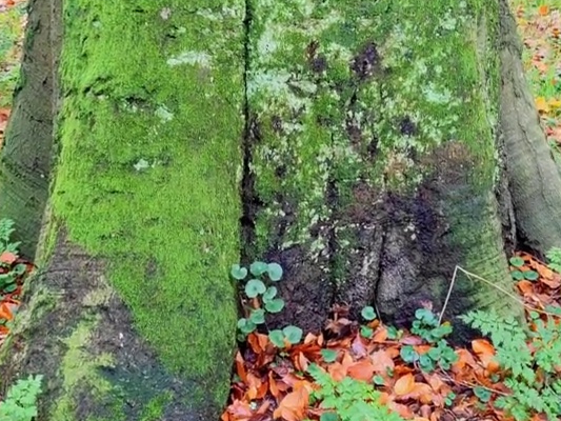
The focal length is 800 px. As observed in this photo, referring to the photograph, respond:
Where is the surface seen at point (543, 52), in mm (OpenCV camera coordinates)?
(2131, -1283, 6368)

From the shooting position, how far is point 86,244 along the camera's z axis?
2.77 meters

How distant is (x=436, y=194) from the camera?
3045 millimetres

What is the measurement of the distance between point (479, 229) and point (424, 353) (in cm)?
53

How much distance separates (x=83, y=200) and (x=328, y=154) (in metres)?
0.89

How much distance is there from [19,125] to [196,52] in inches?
51.2

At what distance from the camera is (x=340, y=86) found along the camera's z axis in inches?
114

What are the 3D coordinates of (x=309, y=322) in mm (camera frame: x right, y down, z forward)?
(116, 432, 3092)

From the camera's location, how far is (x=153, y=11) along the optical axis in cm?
278

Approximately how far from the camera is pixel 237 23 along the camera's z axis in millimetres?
2812

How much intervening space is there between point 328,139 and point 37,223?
5.14 feet

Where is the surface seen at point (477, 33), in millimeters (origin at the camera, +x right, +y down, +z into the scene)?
(768, -692, 3076)

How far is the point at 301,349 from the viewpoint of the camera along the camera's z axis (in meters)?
3.03

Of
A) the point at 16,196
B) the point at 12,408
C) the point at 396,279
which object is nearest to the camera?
the point at 12,408

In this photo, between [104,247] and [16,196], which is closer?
[104,247]

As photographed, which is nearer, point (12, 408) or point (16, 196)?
point (12, 408)

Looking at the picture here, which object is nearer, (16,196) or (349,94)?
(349,94)

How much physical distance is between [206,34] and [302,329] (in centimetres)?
116

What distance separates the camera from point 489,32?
337 cm

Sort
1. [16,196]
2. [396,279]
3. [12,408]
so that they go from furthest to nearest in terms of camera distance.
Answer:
1. [16,196]
2. [396,279]
3. [12,408]

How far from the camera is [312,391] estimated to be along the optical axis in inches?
112

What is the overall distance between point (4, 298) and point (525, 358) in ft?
7.32

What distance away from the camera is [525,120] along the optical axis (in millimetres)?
3683
